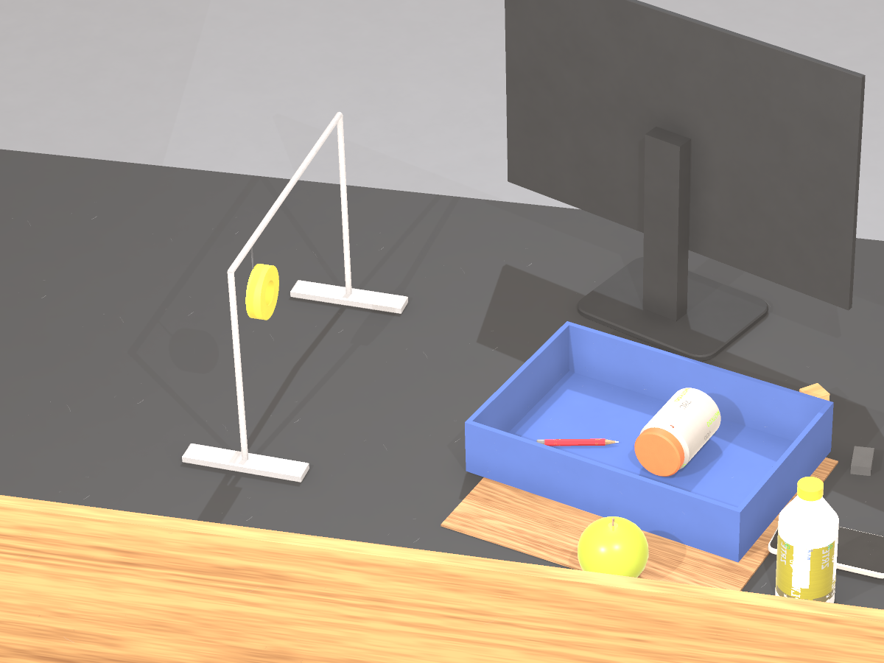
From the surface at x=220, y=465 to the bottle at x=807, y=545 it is 2.5 feet.
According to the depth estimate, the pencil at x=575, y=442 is 12.5 feet from the camera.
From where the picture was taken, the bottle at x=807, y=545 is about 11.4 feet away.
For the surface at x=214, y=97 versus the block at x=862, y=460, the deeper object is the surface at x=214, y=97.
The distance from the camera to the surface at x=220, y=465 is 12.4 feet.
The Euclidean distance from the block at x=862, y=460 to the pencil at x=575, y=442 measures 1.2 feet.
